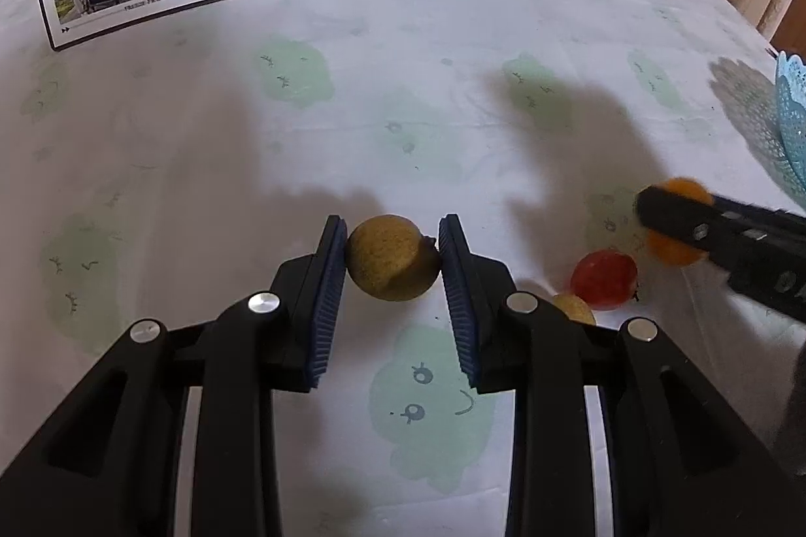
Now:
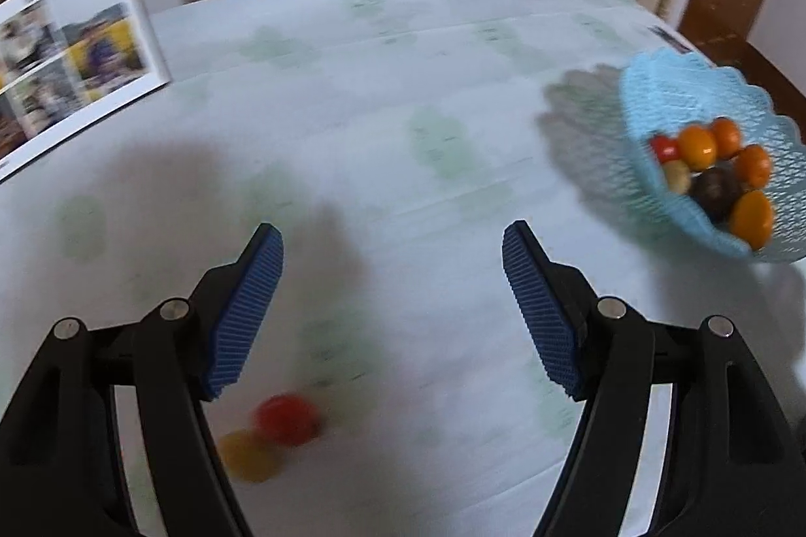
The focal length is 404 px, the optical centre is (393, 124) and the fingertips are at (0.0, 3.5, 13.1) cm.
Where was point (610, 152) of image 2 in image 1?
[759, 123]
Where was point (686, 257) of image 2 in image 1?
out of view
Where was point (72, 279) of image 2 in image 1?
[285, 121]
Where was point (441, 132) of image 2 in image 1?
[652, 72]
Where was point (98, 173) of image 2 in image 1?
[311, 24]
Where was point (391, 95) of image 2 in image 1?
[606, 33]
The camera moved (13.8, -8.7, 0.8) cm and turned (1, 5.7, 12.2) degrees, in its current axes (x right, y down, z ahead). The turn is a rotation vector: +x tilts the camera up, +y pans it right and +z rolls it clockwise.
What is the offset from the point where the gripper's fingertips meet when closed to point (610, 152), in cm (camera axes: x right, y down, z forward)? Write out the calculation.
In image 1: (759, 123)
Lens distortion: too large to triangulate
Depth by eye ~ 28.2 cm
Right of the camera ~ 17.0 cm
Down from the camera ~ 2.2 cm
From the fingertips = (right, down, depth) - fingertips = (17.0, 2.2, 28.2) - (0.0, 3.5, 13.1) = (17.0, -1.3, 15.1) cm
Would the fingertips close on that exact spot? no
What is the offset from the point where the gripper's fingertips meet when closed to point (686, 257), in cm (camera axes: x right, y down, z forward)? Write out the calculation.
In image 1: out of view, so can't triangulate
Depth by eye ~ 21.2 cm
Right of the camera ~ 20.2 cm
Down from the camera ~ 9.2 cm
From the fingertips = (right, down, depth) - fingertips = (20.2, 9.2, 21.2) - (0.0, 3.5, 13.1) = (20.2, 5.7, 8.1) cm
Would the fingertips close on that exact spot? no
